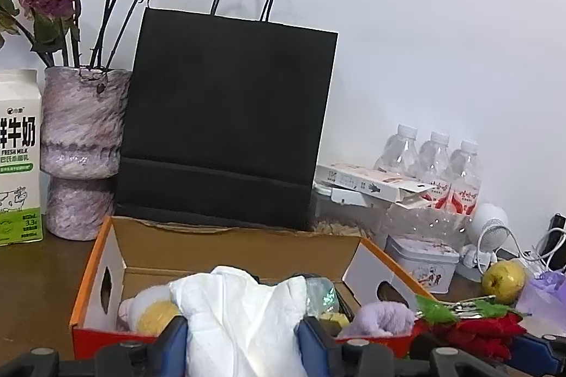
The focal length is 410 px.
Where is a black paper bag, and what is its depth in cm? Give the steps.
Position in the image: (227, 131)
Opposite edges: (126, 107), (321, 136)
Apparent size = √((321 − 126)² + (136 − 107)²) = 197 px
Actual size ≈ 25.2 cm
Depth = focal length × actual size ÷ apparent size = 410 × 25.2 ÷ 197 = 52.4 cm
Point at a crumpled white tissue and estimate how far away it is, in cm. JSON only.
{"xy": [248, 354], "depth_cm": 13.3}
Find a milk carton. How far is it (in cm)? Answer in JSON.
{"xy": [14, 158], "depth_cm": 46.1}
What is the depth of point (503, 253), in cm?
64.0
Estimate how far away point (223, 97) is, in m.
0.493
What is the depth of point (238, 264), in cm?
50.8
